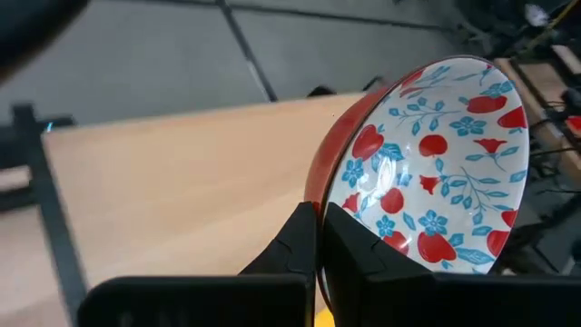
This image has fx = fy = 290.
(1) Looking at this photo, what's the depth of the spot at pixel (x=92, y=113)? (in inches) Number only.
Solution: 46.8
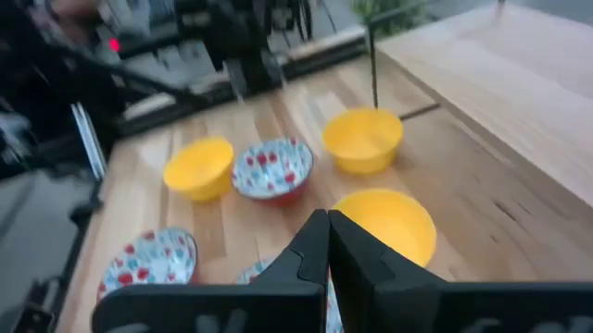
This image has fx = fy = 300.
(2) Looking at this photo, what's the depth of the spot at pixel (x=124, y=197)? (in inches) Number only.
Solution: 21.1
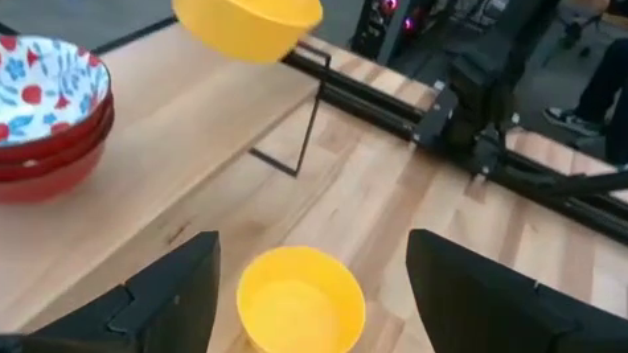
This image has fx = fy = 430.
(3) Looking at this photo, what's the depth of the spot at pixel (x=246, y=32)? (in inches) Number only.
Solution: 11.1
